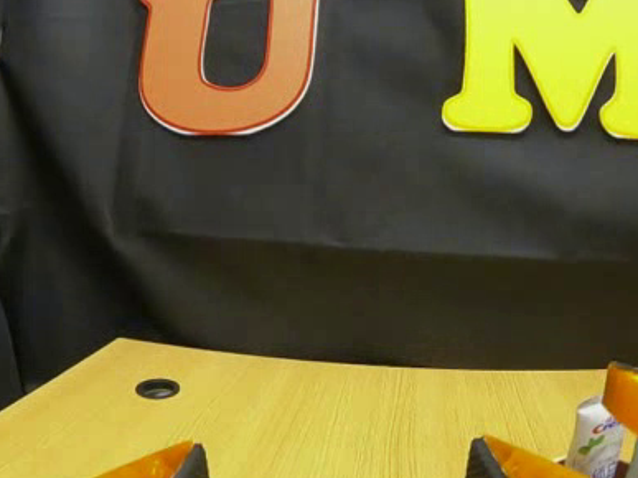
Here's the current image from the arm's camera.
Q: If I drew a straight line from the spot at pixel [411, 379] to the spot at pixel [477, 312], how long would it be? Report lengths in centimetres.
A: 12.2
Q: How far is the spot at pixel [411, 379] from where the picture was taken? Report lengths in centimetres.
A: 58.4
Q: Estimate depth: the spot at pixel [88, 50]. Report lengths in centimetres.
A: 65.7
